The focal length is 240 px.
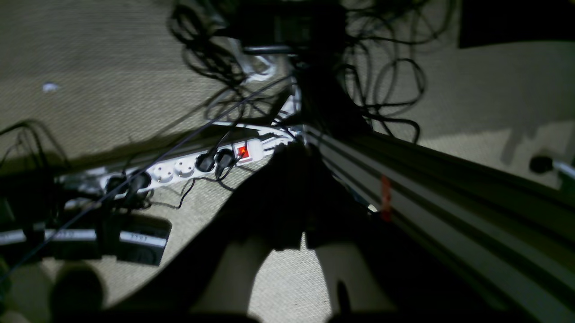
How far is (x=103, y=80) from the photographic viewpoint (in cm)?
40.5

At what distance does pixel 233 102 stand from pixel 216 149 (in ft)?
0.297

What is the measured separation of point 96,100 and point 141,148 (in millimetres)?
104

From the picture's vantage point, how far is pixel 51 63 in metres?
0.387

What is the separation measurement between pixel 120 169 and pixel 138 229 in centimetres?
11.2

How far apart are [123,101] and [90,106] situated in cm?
5.6

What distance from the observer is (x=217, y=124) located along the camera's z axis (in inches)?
17.73

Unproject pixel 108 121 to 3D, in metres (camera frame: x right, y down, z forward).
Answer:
(-0.323, -0.075, 0.427)

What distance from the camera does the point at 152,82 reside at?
417 millimetres

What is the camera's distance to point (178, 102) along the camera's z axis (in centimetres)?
43.2

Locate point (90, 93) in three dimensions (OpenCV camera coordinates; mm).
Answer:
(-341, -120, 409)

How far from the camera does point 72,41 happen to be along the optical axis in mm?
381

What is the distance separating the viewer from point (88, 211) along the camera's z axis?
0.413 metres

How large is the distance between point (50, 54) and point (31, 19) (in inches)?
2.08

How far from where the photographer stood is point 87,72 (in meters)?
0.398

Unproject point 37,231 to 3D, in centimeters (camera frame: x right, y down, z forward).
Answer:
(-42.2, 11.1, 39.6)

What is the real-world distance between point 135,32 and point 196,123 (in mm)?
168

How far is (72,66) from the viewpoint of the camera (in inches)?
15.46
